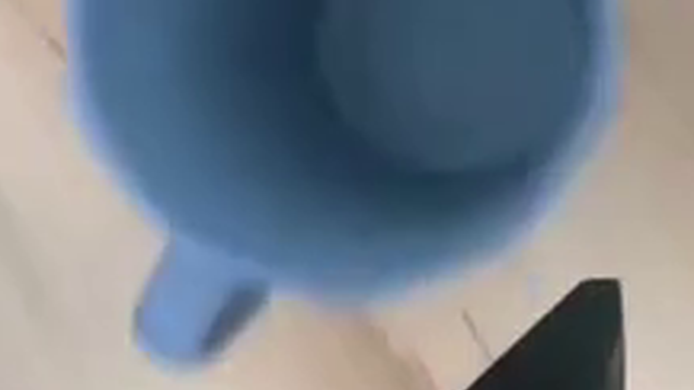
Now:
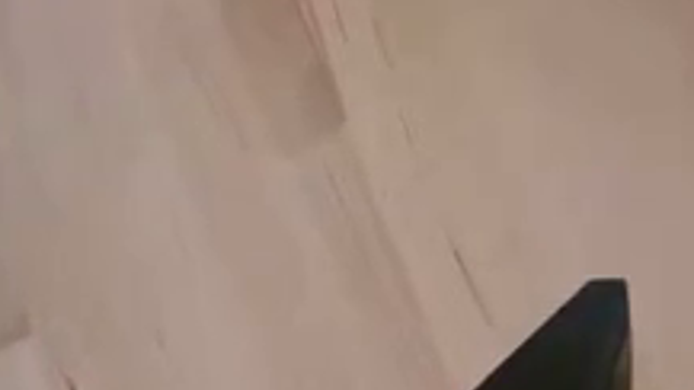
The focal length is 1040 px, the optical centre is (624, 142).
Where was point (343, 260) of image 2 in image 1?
out of view
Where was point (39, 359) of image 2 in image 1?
out of view
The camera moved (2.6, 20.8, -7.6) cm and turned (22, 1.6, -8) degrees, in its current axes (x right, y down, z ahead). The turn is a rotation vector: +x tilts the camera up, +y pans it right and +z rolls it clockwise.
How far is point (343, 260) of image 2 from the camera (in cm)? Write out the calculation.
In image 1: out of view, so can't triangulate
Estimated depth ≈ 27.0 cm
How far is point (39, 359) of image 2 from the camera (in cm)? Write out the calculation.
In image 1: out of view, so can't triangulate
Estimated depth ≈ 26.1 cm
